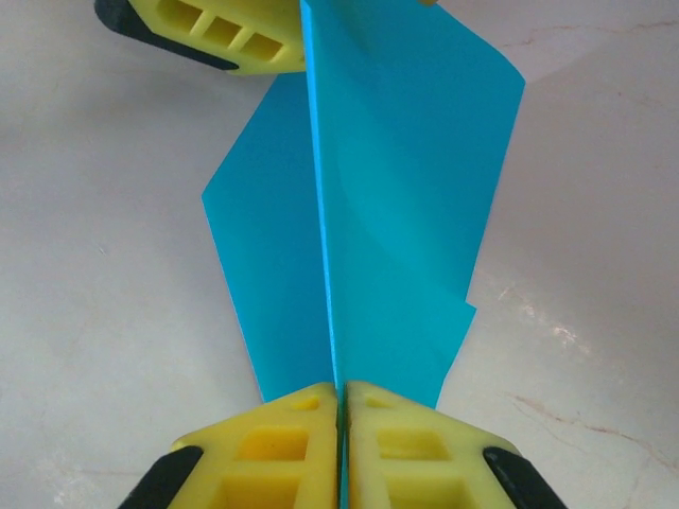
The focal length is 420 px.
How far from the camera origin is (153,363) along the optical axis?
0.419ft

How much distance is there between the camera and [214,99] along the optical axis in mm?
172

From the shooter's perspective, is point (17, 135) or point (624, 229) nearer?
point (624, 229)

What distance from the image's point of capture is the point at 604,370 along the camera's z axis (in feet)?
0.403

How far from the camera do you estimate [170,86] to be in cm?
17.6

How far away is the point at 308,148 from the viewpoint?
0.157 meters

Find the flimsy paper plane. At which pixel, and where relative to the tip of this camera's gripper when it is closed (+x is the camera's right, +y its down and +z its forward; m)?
(408,191), offset (0.023, -0.055, 0.049)

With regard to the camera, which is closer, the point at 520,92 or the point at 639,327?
the point at 639,327

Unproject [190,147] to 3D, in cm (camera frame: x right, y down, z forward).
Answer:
(-5.7, -4.2, 16.2)

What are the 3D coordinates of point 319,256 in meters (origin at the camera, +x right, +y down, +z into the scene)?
(-0.006, 0.000, 0.137)

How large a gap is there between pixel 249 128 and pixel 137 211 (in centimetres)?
5.3

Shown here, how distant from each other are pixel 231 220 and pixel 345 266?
0.045 meters

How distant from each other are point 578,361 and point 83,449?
0.147m

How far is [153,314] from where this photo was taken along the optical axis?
134mm

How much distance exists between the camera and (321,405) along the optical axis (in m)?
0.079

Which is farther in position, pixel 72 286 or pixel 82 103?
pixel 82 103

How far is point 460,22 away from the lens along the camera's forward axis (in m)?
0.187

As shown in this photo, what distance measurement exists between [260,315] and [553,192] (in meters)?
0.111
